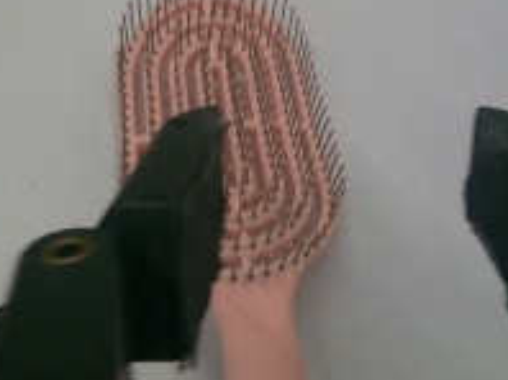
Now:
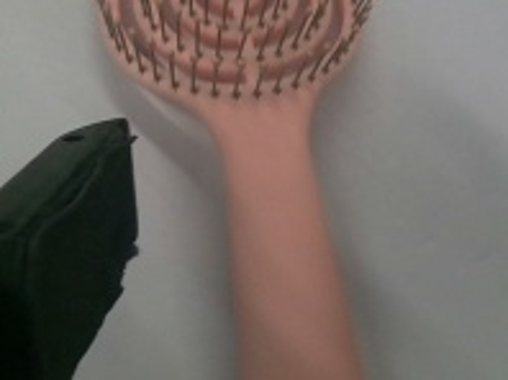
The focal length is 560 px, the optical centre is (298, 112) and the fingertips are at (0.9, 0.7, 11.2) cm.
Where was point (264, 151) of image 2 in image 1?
[255, 327]
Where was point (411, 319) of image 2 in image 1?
out of view
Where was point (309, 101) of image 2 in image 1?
[293, 281]
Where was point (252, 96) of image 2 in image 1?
[246, 279]
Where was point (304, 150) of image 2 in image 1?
[289, 323]
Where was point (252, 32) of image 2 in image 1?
[247, 223]
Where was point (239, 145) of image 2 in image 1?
[235, 322]
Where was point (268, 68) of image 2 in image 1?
[259, 254]
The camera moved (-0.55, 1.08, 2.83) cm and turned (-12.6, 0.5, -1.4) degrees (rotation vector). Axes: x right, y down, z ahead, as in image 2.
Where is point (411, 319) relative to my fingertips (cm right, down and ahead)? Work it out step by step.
Match in image 1: out of view, so can't triangulate
Depth by eye ≈ 14.2 cm
Right of the camera = (x - centre x) × depth / focal length = (411 - 298) × 14.2 / 560 = 2.9 cm
Down from the camera = (y - centre y) × depth / focal length = (319 - 112) × 14.2 / 560 = 5.2 cm
Offset = (right, down, depth) - fingertips = (2.9, 5.2, 14.2) - (0.9, 0.7, 11.2) = (2.0, 4.5, 3.0) cm
Is that point where the fingertips would close? no
